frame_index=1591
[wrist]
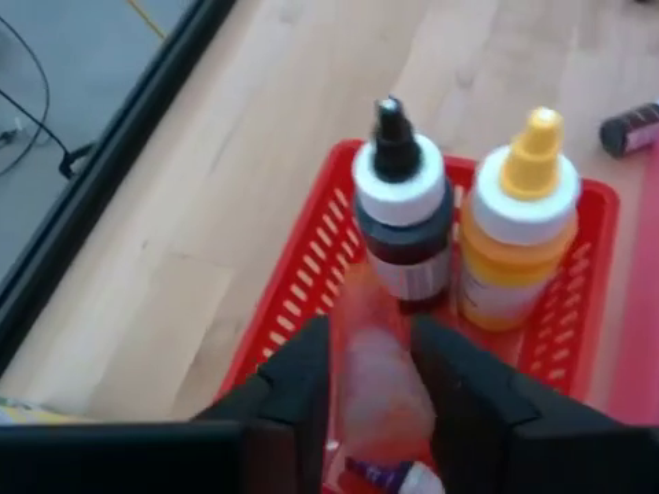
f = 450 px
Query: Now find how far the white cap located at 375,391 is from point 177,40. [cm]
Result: 32.0 cm
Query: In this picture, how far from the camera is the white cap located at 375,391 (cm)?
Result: 9.0 cm
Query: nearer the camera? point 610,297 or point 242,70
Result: point 610,297
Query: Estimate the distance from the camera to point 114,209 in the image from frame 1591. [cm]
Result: 28.6 cm
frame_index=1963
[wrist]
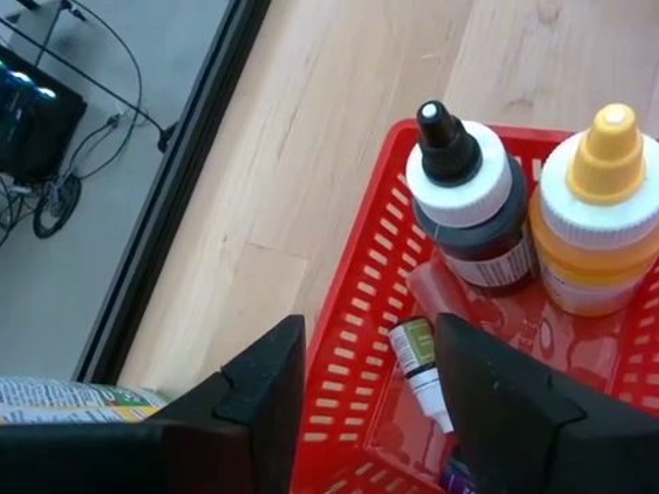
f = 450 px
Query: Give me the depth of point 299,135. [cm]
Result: 27.7 cm
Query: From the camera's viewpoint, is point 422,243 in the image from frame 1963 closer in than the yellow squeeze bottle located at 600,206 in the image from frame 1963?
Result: no
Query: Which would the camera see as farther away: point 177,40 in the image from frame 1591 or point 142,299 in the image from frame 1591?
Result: point 177,40 in the image from frame 1591
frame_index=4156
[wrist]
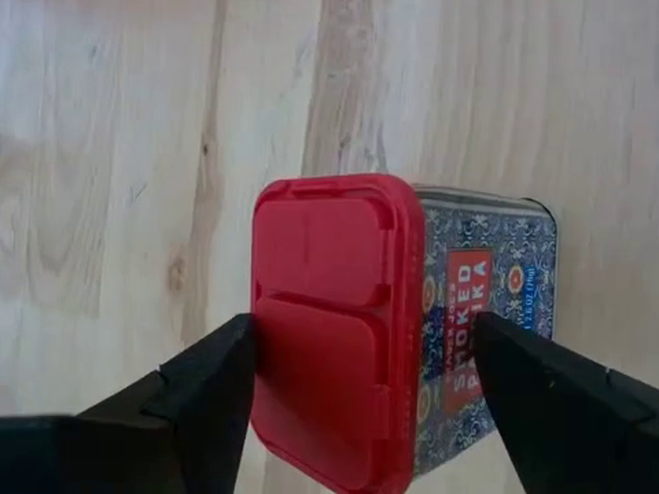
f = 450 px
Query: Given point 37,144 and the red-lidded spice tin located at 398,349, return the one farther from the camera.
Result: point 37,144
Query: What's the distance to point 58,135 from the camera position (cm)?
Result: 19.6 cm
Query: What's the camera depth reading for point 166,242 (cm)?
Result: 18.4 cm
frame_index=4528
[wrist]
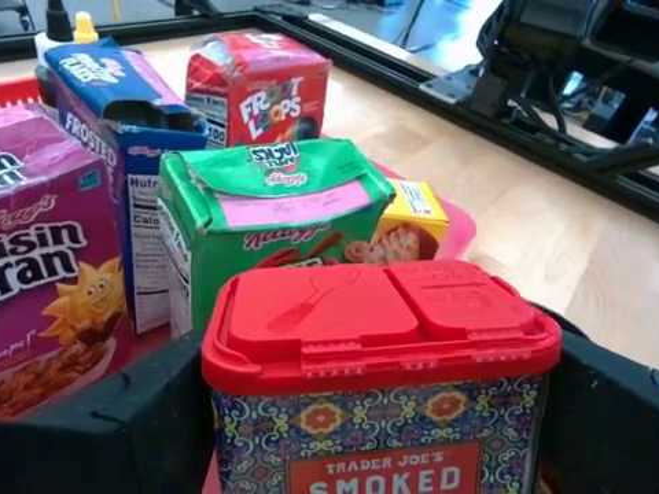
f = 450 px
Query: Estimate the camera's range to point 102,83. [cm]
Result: 16.3 cm
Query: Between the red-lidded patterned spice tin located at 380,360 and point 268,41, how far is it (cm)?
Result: 21.4 cm
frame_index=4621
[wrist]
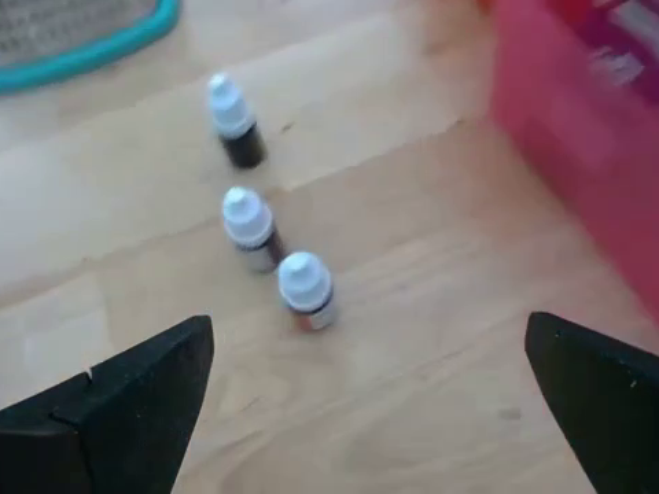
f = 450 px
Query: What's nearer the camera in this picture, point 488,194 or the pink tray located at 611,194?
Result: the pink tray located at 611,194
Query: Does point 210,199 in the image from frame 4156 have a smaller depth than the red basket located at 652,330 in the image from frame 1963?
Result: no
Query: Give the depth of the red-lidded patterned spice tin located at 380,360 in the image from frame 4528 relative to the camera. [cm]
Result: 7.1 cm
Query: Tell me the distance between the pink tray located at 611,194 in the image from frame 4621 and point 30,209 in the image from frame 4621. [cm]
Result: 26.5 cm
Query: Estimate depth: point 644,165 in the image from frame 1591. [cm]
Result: 21.7 cm
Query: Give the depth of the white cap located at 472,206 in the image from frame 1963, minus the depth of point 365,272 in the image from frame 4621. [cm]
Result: -7.4 cm
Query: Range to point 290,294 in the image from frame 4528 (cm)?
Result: 8.8 cm
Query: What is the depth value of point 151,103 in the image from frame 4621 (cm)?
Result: 25.0 cm
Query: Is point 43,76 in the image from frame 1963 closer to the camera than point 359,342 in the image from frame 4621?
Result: no
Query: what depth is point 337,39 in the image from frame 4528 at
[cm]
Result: 64.4 cm
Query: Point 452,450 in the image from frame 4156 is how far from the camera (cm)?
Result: 10.0 cm
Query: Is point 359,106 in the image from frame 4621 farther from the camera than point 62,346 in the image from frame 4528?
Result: yes
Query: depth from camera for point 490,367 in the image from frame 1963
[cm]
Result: 7.6 cm
